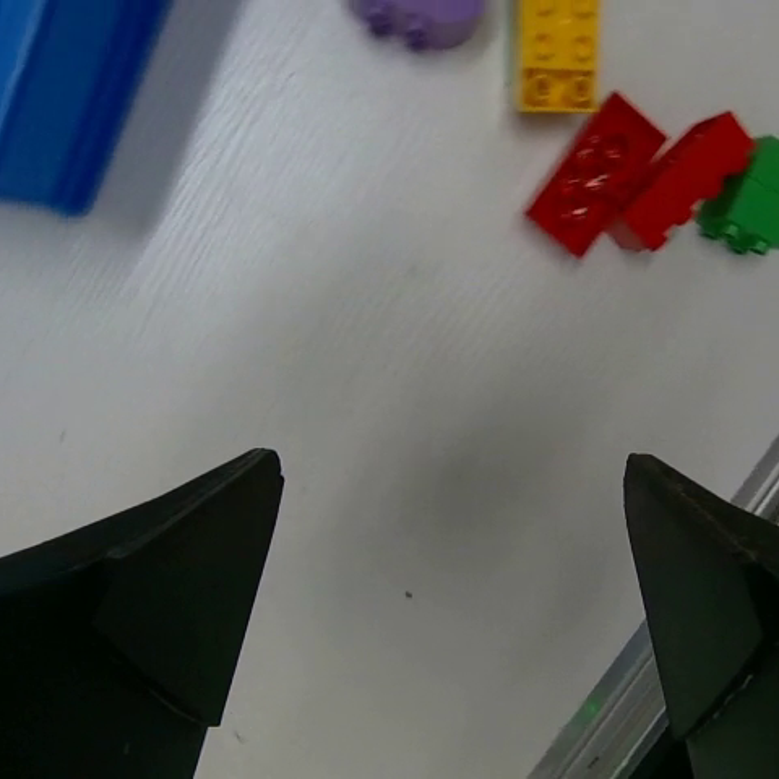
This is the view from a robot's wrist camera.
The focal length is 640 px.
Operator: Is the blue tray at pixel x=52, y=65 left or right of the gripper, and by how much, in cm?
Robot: left 13 cm
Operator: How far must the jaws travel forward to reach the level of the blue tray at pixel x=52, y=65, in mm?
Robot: 121 mm
